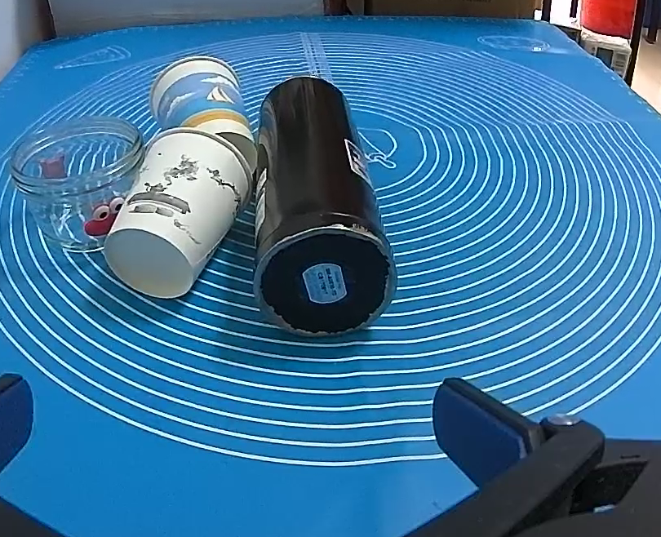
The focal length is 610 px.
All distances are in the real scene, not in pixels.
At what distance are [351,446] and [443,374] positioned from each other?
0.201 ft

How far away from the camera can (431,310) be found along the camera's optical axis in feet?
1.068

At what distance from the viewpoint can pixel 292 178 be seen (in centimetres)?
30.8

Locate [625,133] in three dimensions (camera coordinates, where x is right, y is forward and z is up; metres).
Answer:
(0.272, 0.499, 0.117)

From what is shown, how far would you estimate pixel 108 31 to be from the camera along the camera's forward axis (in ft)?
2.314

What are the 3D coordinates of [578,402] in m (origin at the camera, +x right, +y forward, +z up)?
(0.122, 0.276, -0.066)

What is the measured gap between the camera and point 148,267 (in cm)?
30.7

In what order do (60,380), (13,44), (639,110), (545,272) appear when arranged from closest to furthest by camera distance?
(60,380) → (545,272) → (639,110) → (13,44)

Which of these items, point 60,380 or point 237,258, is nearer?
point 60,380

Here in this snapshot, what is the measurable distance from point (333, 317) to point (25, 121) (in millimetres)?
382

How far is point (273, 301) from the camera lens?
0.293m

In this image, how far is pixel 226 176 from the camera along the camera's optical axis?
0.334 m

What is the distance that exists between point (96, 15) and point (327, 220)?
1.989ft

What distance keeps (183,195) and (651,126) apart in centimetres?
44.8

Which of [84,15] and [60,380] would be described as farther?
[84,15]

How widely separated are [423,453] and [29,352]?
0.205 meters

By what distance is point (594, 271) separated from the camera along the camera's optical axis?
352 mm

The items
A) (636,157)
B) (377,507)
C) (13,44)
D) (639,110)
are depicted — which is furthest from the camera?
(13,44)

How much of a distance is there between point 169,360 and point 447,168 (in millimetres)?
252

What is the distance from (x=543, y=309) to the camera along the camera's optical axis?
32.5cm

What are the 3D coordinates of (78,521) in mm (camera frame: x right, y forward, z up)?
(-100, 221, -106)

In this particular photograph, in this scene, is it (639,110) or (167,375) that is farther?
(639,110)

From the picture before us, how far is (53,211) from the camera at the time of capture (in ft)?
1.211
